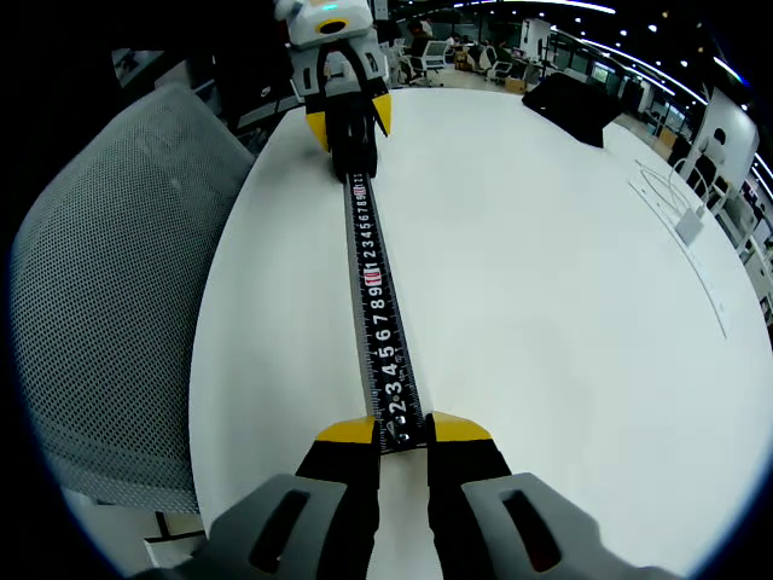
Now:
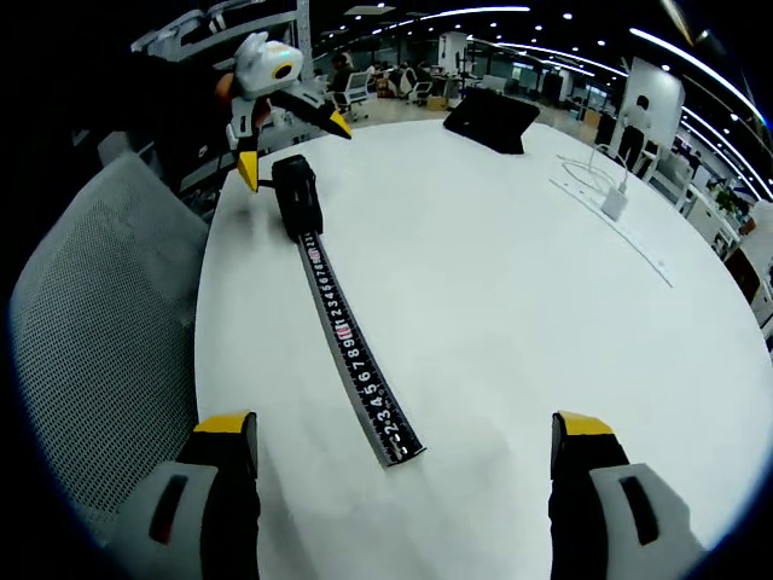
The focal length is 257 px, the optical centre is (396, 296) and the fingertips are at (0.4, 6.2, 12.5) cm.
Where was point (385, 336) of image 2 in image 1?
[421, 293]
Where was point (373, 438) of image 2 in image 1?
[373, 412]
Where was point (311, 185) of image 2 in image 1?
[369, 124]
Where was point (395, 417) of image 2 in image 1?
[406, 394]
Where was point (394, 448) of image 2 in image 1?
[393, 431]
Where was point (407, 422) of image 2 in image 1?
[419, 403]
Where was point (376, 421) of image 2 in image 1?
[381, 393]
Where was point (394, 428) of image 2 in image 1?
[401, 407]
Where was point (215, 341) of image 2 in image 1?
[234, 267]
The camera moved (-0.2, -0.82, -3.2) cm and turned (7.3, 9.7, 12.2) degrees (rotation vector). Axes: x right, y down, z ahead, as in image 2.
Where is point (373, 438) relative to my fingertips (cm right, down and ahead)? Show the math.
In image 1: (373, 412)
Lens distortion: too large to triangulate
Estimated depth ≈ 14.5 cm
Right of the camera ≈ -1.4 cm
Down from the camera ≈ 9.0 cm
Offset = (right, down, depth) - fingertips = (-1.4, 9.0, 14.5) - (0.4, 6.2, 12.5) = (-1.8, 2.8, 2.0) cm
Would the fingertips close on that exact spot? no
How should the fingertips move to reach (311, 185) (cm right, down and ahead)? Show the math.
In image 1: (369, 124)
Lens distortion: noticeable, but triangulation still works here
With the camera's turn undone = (369, 124) rotated by (-7.3, -9.7, -12.2) degrees = (296, 175)
Disparity in x = 296 - 311 = -15 px
Pixels from centre = 296 - 396 = -100 px
Depth = (focal length × move right - pixels from centre × move ahead) / disparity = (257 × (-0.2) - (-100) × (-3.2)) / (-15) = (-51.4 - 320) / (-15) = -371.4 / (-15) = 24.8 cm
Right of the camera ≈ -9.2 cm
Down from the camera ≈ -12.0 cm
Offset = (right, down, depth) - fingertips = (-9.2, -12.0, 24.8) - (0.4, 6.2, 12.5) = (-9.6, -18.2, 12.3) cm
Would the fingertips close on that exact spot? no
